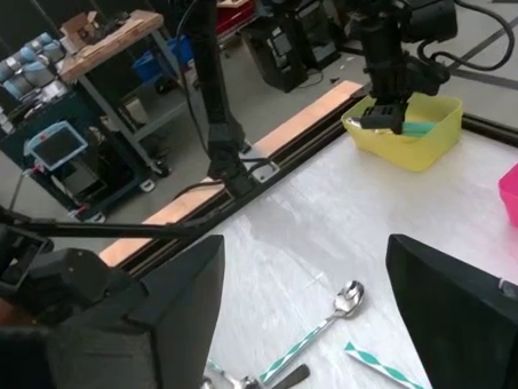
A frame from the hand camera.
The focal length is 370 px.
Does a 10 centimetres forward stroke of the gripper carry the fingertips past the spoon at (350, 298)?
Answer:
No.
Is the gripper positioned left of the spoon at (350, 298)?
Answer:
Yes.
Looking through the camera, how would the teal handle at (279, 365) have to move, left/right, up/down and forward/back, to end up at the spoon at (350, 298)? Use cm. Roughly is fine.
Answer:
Right by 9 centimetres, up by 8 centimetres, forward by 2 centimetres.
